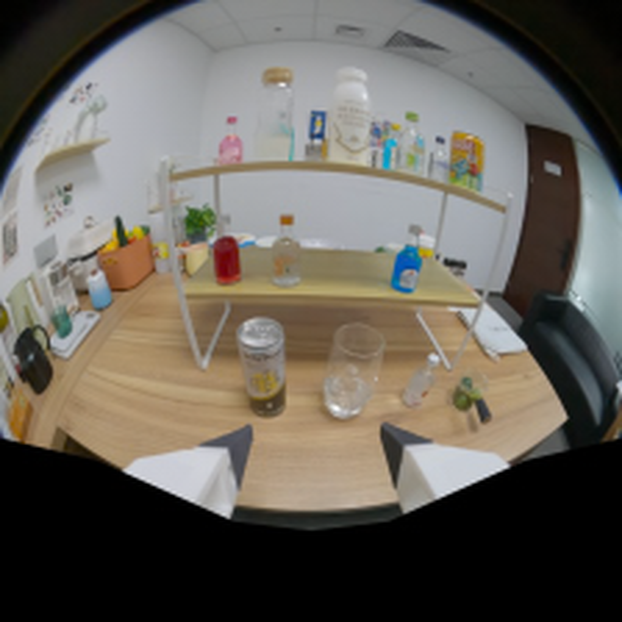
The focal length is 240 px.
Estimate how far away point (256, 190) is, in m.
1.861
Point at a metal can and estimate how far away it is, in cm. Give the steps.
Position in the image: (262, 367)
Opposite edges: (242, 366), (284, 366)
Span in pixels = 284 - 242 = 42 px
Actual span ≈ 5.0 cm
Distance = focal length · actual span / span in pixels = 240 · 5.0 / 42 = 28.6 cm
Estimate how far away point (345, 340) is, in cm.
31.6
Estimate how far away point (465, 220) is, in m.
1.999
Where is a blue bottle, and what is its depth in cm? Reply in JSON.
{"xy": [406, 267], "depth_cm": 32.0}
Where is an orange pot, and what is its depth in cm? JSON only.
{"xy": [129, 259], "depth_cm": 58.7}
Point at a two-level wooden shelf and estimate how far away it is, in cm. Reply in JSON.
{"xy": [326, 279], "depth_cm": 36.3}
